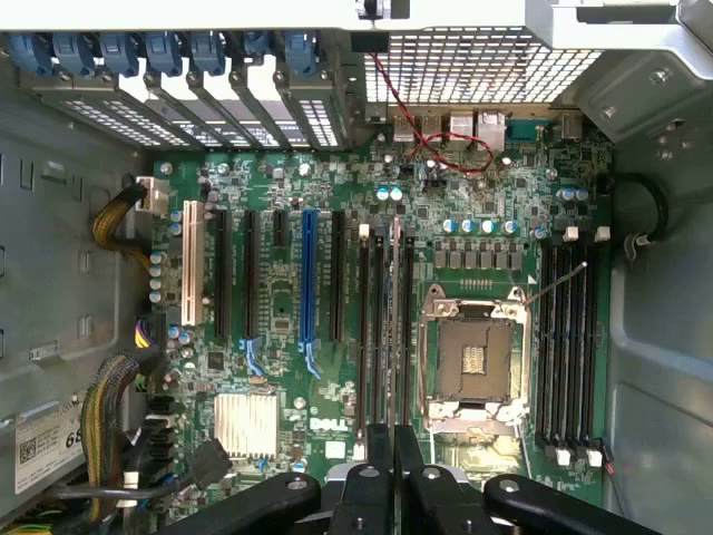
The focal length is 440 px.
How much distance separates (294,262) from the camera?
1.025ft

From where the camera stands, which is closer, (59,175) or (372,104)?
(59,175)

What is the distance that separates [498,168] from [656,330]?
140 millimetres

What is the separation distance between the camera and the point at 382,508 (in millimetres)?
85

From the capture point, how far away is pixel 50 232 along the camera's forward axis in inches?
9.08

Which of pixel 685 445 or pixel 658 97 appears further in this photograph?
pixel 685 445

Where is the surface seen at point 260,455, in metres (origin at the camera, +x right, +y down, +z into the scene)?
(-0.067, 0.129, 0.308)

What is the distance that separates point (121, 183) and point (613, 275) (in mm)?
340

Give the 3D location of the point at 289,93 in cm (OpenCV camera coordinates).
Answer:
(-3.1, -8.5, 20.6)

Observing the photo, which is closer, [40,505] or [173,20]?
[173,20]

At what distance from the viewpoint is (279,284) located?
313 mm

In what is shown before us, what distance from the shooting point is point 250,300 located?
305 millimetres

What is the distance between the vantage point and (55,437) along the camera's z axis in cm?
24.0

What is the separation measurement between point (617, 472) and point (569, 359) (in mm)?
78

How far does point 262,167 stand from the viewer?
0.313m

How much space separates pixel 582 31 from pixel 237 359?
0.275 meters

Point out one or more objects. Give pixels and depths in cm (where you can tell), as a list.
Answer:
- ram [396, 323]
- CPU socket [474, 361]: 30.5 cm

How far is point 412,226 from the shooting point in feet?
1.001
